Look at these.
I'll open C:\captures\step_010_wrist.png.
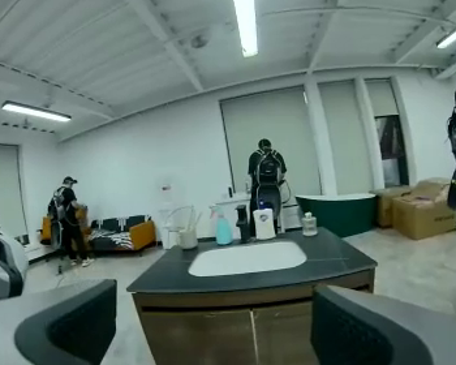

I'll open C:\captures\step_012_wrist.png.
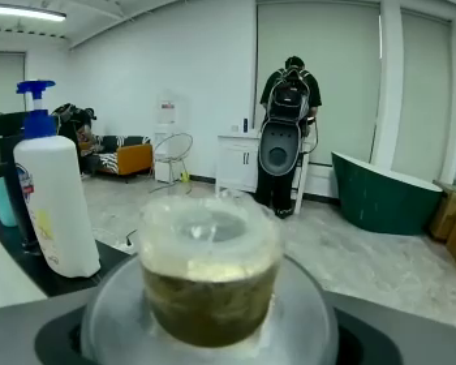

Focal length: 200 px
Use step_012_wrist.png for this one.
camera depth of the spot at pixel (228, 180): 2.27 m
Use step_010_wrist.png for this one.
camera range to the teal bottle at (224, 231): 0.96 m
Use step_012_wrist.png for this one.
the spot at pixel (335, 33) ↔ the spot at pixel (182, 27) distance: 2.11 m
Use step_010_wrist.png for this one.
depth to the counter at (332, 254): 0.65 m
